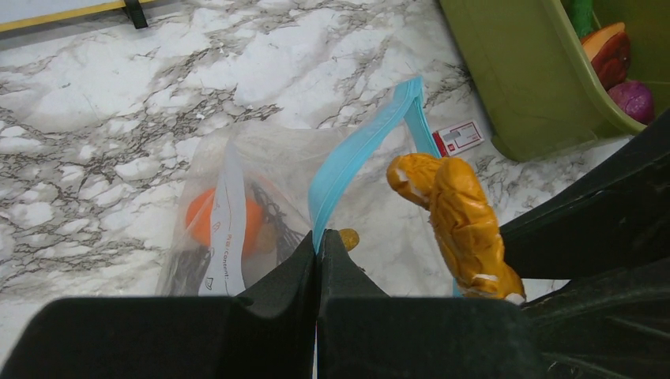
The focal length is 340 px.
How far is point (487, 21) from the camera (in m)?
0.427
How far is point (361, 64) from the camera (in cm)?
45.0
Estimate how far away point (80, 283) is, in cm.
30.3
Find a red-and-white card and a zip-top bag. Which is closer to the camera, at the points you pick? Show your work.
Red-and-white card: pixel (460, 137), depth ≈ 45.5 cm
Zip-top bag: pixel (269, 155), depth ≈ 37.9 cm
Compare the depths: 37.9 < 45.5
Answer: zip-top bag
